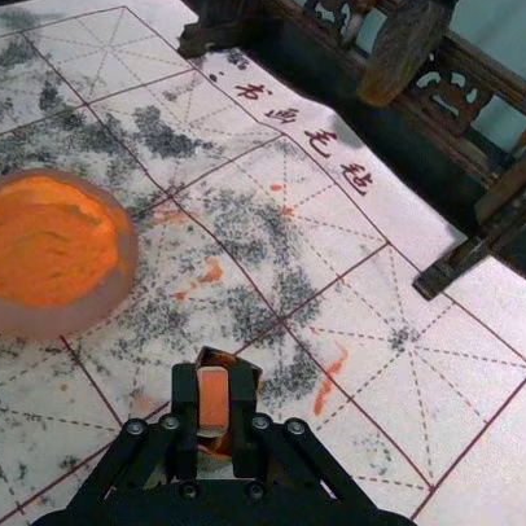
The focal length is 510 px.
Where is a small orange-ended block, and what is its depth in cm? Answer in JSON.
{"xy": [211, 377], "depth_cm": 15.2}
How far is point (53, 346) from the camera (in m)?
0.242
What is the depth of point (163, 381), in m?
0.237
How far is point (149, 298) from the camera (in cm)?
26.3
